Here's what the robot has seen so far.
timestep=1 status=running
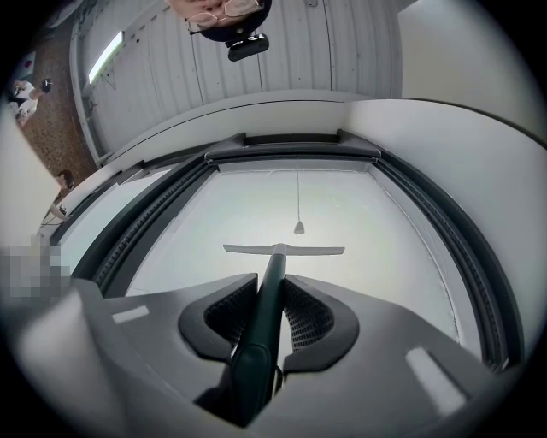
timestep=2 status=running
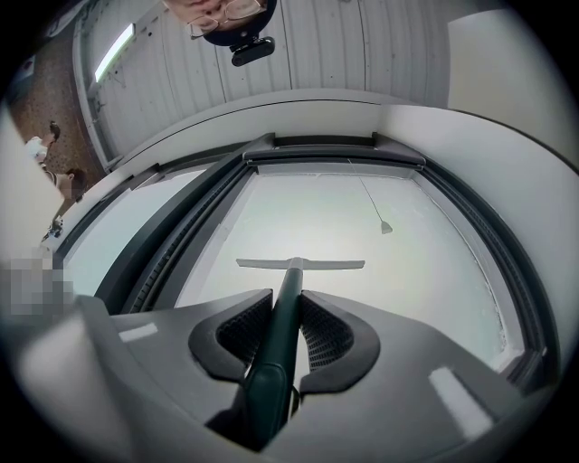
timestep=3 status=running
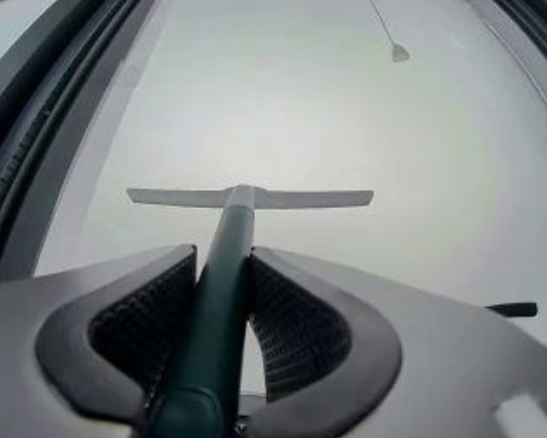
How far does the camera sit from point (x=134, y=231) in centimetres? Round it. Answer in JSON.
{"value_cm": 25}

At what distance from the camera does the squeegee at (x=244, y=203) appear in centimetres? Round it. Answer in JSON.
{"value_cm": 16}

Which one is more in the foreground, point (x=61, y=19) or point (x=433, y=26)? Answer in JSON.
{"value": "point (x=61, y=19)"}

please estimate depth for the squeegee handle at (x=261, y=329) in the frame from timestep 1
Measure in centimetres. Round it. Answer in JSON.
{"value_cm": 6}

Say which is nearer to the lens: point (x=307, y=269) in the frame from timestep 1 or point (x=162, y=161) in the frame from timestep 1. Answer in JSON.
{"value": "point (x=307, y=269) in the frame from timestep 1"}

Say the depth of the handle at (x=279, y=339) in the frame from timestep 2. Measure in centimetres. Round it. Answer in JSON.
{"value_cm": 7}

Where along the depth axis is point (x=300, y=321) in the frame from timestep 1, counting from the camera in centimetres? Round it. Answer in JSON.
{"value_cm": 7}

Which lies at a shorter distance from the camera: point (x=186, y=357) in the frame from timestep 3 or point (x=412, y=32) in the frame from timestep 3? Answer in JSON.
{"value": "point (x=186, y=357) in the frame from timestep 3"}

